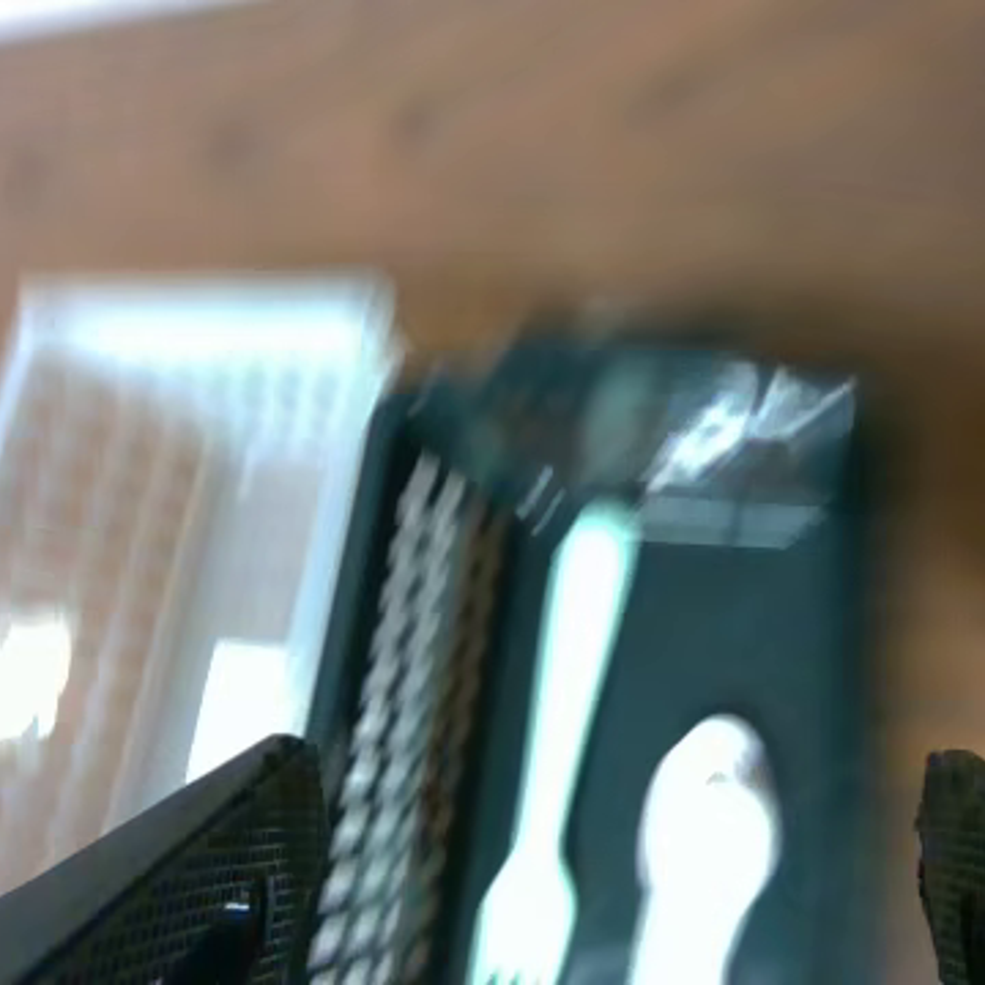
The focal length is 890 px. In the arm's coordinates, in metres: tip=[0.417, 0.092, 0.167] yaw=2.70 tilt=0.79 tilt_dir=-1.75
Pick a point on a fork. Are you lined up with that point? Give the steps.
Fork: at (529, 898)
Where the gripper would land if lowered vertically: (768, 803)
Gap right in the image ≈ -0.069 m
Gap up in the image ≈ -0.026 m
Image right, in the arm's axes = (cos(yaw), sin(yaw)) = (cos(2.70), sin(2.70)) = (-0.904, 0.427)
Image up, in the arm's axes = (-sin(yaw), cos(yaw)) = (-0.427, -0.904)
Move = gap right · image right + gap up · image up = -0.069 · (-0.904, 0.427) + (-0.026) · (-0.427, -0.904) = (0.073, -0.006) m
New position = tip + move = (0.417, 0.092) + (0.073, -0.006) = (0.490, 0.086) m
Length of the move = √(0.073² + (-0.006)²) = 0.073 m
Lined up (within 0.02 m)? 0.073 ≥ 0.02, so no
